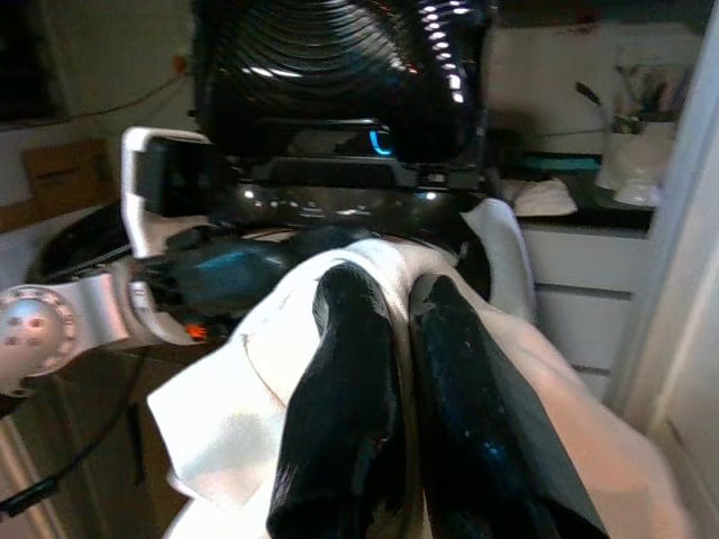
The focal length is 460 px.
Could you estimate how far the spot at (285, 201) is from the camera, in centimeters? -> 80.5 centimetres
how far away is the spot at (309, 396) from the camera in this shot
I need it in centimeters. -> 6.1 centimetres
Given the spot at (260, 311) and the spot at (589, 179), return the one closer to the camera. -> the spot at (260, 311)
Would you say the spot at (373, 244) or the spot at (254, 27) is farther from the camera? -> the spot at (254, 27)
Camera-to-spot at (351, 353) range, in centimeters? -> 6.4 centimetres
